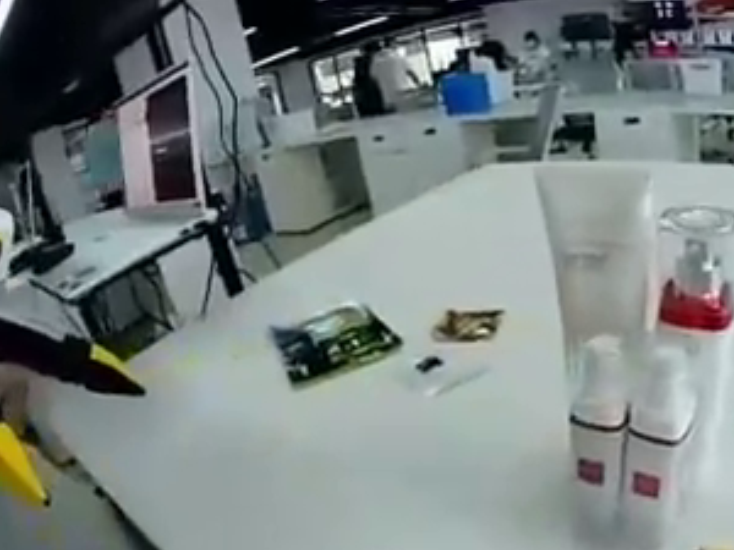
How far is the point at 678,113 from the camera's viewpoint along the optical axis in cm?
205.4

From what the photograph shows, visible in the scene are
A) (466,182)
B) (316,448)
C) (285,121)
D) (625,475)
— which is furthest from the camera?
(285,121)

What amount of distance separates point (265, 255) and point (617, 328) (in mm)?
3605

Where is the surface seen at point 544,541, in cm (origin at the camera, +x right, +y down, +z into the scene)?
(10.0, 14.9, 25.0)

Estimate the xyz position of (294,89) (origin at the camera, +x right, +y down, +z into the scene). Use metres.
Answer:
(-0.826, -2.129, 5.572)

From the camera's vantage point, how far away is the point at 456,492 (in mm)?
307

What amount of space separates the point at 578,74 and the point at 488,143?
7.160 ft

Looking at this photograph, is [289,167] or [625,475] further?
[289,167]

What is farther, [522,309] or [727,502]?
[522,309]

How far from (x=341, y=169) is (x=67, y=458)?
12.340ft

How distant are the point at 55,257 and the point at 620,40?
5217 mm

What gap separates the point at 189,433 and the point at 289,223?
3670 millimetres

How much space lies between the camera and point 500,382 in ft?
1.354

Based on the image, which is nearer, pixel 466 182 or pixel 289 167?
pixel 466 182

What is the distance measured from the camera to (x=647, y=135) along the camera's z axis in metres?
2.115

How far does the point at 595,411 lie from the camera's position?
216 mm

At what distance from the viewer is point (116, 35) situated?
62.5 cm

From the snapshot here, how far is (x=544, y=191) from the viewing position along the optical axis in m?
0.253

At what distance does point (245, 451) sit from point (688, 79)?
3090mm

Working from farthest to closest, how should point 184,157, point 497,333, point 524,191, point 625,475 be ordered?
point 524,191 > point 184,157 > point 497,333 > point 625,475

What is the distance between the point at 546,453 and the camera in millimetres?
318

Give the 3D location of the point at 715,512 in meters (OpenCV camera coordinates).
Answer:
(0.202, 0.132, 0.224)

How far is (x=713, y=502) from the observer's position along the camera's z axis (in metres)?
0.231
